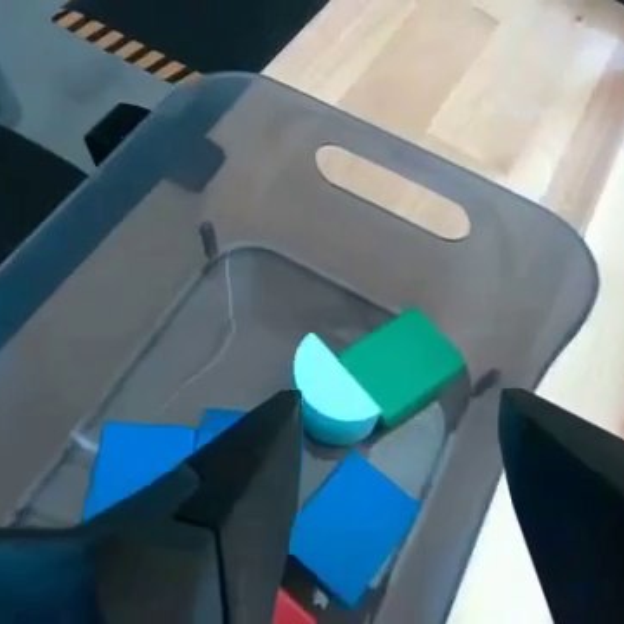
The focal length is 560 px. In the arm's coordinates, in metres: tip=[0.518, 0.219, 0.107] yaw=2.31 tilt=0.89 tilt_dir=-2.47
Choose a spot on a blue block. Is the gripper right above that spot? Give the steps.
Blue block: at (354, 520)
Spot straight below the gripper: (361, 497)
Error right in the picture ~ -0.002 m
Error up in the picture ~ -0.007 m
Picture right, in the arm's axes = (cos(yaw), sin(yaw)) = (cos(2.31), sin(2.31)) = (-0.674, 0.739)
Picture up, in the arm's axes = (-sin(yaw), cos(yaw)) = (-0.739, -0.674)
Move = error right * picture right + error up * picture up = -0.002 * (-0.674, 0.739) + (-0.007) * (-0.739, -0.674) = (0.007, 0.003) m
New position = tip + move = (0.518, 0.219) + (0.007, 0.003) = (0.525, 0.222) m
Length of the move = sqrt(0.007**2 + 0.003**2) = 0.008 m
Lined up (within 0.02 m)? 0.008 < 0.02, so yes
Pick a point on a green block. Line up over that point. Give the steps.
Green block: at (404, 361)
Spot straight below the gripper: (361, 497)
Error right in the picture ~ 0.016 m
Error up in the picture ~ 0.047 m
Picture right, in the arm's axes = (cos(yaw), sin(yaw)) = (cos(2.31), sin(2.31)) = (-0.674, 0.739)
Picture up, in the arm's axes = (-sin(yaw), cos(yaw)) = (-0.739, -0.674)
Move = error right * picture right + error up * picture up = 0.016 * (-0.674, 0.739) + 0.047 * (-0.739, -0.674) = (-0.046, -0.020) m
New position = tip + move = (0.518, 0.219) + (-0.046, -0.020) = (0.472, 0.199) m
Length of the move = sqrt((-0.046)**2 + (-0.020)**2) = 0.050 m
Lined up to begin with (within 0.02 m)? 0.050 >= 0.02, so no
